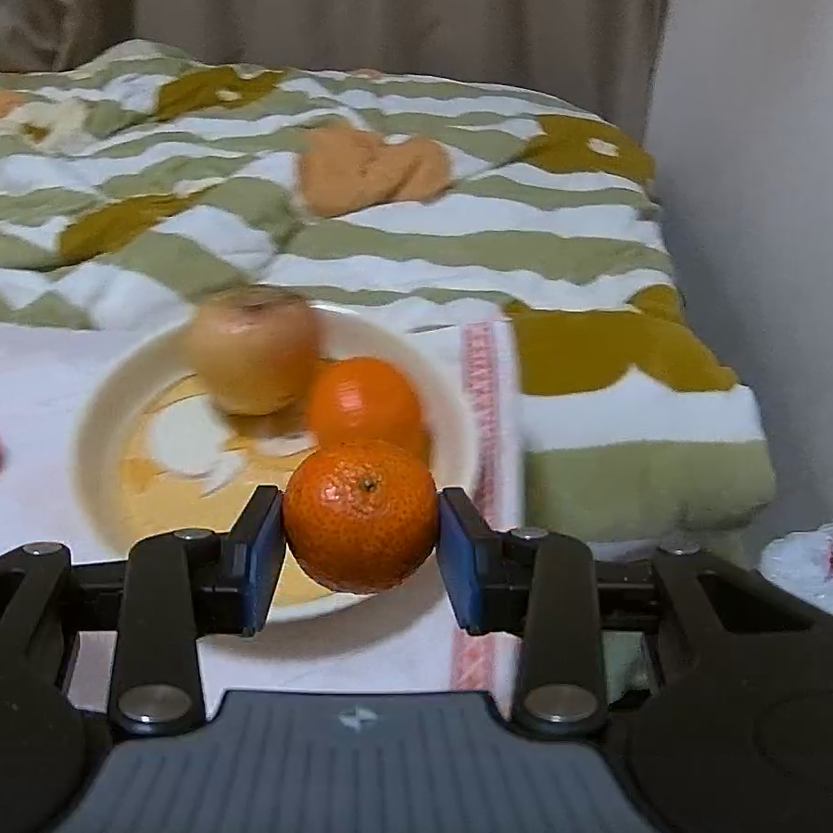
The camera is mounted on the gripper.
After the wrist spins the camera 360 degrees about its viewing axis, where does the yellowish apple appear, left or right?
left

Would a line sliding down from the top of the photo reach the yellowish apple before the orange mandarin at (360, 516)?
yes

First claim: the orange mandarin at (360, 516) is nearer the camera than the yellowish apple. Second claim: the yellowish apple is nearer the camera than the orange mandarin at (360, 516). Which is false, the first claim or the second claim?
the second claim

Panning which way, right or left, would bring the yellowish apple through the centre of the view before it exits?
left

